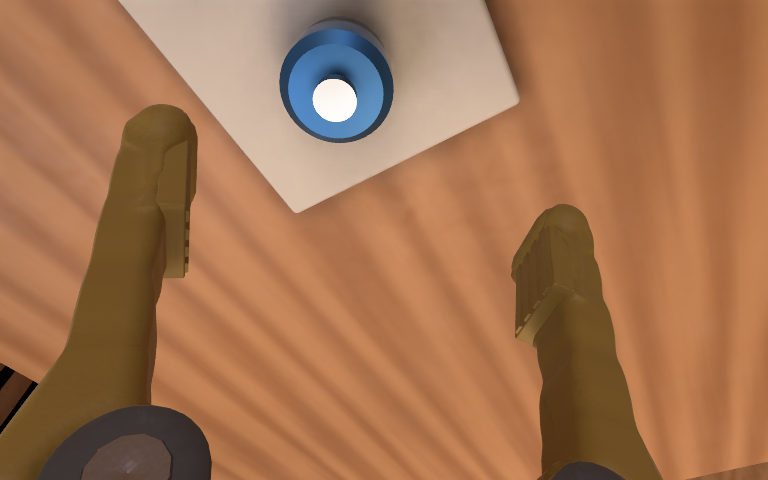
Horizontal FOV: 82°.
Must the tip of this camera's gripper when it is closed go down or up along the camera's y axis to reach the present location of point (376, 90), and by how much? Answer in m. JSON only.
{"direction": "up", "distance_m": 0.043}

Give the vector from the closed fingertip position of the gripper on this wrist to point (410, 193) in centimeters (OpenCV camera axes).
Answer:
(1.8, -1.3, 11.3)

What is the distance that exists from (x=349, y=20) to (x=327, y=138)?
0.047 meters

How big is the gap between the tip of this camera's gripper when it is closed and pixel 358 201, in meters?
0.116

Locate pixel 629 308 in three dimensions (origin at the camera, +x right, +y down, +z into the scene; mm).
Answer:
(172, 48, 309)

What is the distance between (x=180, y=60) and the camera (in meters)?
0.191

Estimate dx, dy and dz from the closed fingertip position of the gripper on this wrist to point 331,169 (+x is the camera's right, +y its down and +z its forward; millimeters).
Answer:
(-23, -23, 89)

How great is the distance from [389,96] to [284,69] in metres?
0.041

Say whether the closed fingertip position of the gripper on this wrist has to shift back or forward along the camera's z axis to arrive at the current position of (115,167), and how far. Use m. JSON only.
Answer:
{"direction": "back", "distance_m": 0.039}

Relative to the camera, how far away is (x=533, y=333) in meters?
0.116

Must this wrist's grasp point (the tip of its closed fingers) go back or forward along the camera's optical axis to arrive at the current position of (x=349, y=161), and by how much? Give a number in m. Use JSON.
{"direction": "forward", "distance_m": 0.087}

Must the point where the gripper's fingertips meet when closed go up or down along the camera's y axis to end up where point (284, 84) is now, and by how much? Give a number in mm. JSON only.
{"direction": "up", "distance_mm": 46}

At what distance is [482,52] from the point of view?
0.190 m

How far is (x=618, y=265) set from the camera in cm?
28.4

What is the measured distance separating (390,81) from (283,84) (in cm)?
4.1

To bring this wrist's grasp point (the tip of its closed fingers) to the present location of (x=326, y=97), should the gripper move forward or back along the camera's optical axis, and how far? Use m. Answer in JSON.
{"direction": "forward", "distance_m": 0.026}

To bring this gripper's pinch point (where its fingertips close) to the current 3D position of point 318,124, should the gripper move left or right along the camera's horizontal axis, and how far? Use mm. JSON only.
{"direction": "left", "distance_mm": 22}

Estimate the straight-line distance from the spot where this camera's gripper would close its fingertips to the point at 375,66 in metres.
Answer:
0.057

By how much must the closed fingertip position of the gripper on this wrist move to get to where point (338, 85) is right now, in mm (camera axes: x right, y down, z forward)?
(-13, -42, 23)

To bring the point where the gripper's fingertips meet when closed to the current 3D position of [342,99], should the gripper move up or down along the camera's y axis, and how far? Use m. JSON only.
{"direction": "up", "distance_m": 0.038}
